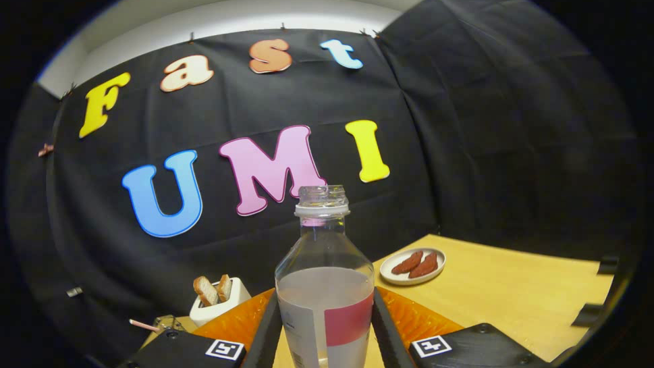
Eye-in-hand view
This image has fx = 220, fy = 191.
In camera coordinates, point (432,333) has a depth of 0.07 m.
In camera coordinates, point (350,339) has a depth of 0.10 m.
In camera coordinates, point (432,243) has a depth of 0.74 m.
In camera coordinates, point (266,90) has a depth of 0.81 m.
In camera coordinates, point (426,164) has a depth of 1.09 m.
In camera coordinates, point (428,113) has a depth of 1.05 m.
